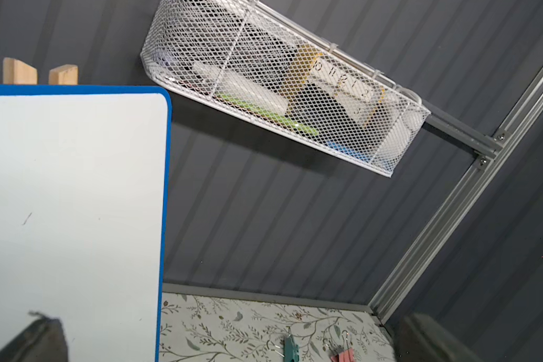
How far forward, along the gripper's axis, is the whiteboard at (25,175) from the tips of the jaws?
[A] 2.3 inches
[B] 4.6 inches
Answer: [B] 4.6 inches
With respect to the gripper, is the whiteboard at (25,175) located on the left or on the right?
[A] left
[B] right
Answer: [A] left
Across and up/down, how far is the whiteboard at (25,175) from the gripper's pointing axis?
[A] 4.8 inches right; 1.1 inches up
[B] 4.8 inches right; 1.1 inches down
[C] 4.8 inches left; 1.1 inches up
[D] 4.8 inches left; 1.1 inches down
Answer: [D] 4.8 inches left; 1.1 inches down
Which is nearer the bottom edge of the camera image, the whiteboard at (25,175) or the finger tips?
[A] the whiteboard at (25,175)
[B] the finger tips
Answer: [B] the finger tips
